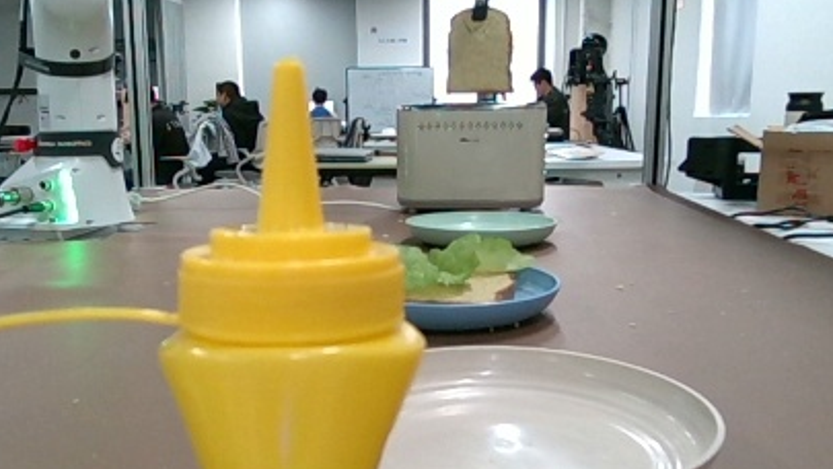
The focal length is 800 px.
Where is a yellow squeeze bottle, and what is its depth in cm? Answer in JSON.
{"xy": [295, 330], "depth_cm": 12.1}
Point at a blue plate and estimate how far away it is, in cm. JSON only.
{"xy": [509, 309], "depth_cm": 61.1}
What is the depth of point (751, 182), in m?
1.53
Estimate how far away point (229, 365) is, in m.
0.12
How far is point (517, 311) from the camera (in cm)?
61.6
